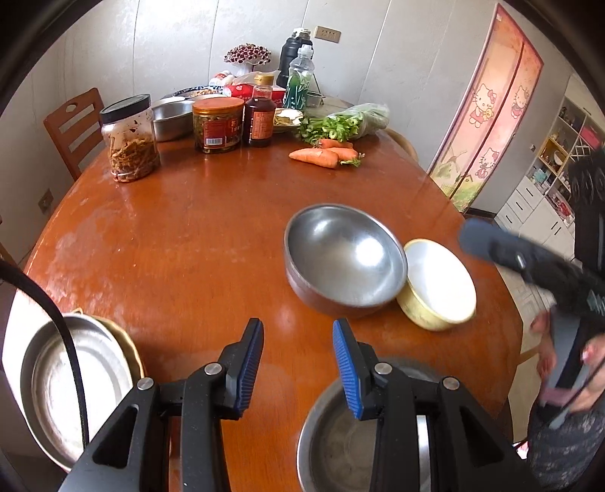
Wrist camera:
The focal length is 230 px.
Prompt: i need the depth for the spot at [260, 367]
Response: roughly 0.185 metres

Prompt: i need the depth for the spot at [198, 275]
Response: roughly 0.228 metres

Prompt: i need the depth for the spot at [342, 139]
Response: roughly 0.433 metres

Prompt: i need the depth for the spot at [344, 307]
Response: roughly 0.172 metres

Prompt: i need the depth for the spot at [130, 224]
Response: roughly 0.251 metres

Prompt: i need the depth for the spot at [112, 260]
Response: roughly 0.214 metres

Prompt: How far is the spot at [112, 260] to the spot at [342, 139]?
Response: roughly 0.463 metres

